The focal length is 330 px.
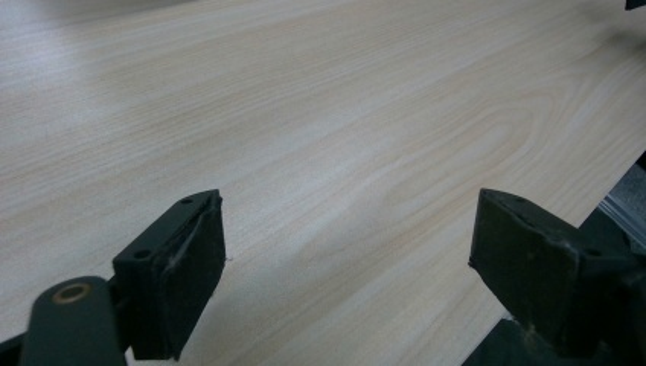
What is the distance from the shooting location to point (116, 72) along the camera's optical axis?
154mm

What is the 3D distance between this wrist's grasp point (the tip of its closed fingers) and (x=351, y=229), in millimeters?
31

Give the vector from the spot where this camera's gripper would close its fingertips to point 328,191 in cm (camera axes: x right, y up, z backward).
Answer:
(-0.7, 0.4, -3.5)

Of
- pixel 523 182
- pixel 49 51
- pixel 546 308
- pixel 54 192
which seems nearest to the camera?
pixel 546 308

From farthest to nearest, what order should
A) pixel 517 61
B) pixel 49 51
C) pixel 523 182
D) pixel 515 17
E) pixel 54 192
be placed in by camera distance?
pixel 515 17 → pixel 517 61 → pixel 523 182 → pixel 49 51 → pixel 54 192

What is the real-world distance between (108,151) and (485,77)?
218 mm

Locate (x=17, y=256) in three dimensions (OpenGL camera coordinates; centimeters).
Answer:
(-10.2, -2.5, -11.0)

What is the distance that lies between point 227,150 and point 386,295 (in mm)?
91

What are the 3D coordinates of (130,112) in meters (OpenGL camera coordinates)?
(-0.085, 0.032, -0.146)

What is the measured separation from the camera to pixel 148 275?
0.198 feet

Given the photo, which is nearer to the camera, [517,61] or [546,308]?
[546,308]

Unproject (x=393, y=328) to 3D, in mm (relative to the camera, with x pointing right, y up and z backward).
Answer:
(27, -55, -125)

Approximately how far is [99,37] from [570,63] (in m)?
0.311

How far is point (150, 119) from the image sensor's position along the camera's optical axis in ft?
0.479

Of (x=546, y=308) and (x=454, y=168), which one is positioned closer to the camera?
(x=546, y=308)

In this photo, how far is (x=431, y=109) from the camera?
18.9 cm

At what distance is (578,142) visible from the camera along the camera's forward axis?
20.5 cm

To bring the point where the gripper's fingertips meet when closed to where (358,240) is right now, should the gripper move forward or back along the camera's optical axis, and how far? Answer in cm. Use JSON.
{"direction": "forward", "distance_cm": 2.6}

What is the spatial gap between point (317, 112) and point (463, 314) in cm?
11.4

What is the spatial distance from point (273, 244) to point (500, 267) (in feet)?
0.263

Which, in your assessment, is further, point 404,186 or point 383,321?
point 404,186

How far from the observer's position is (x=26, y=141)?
0.424 feet

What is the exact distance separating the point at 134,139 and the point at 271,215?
0.067 m

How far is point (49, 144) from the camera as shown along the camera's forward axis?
0.131 metres

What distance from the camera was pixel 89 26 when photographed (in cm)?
16.4

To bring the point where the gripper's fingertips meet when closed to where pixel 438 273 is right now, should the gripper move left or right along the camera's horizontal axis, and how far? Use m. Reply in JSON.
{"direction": "right", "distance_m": 0.039}

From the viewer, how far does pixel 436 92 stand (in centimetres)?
19.7
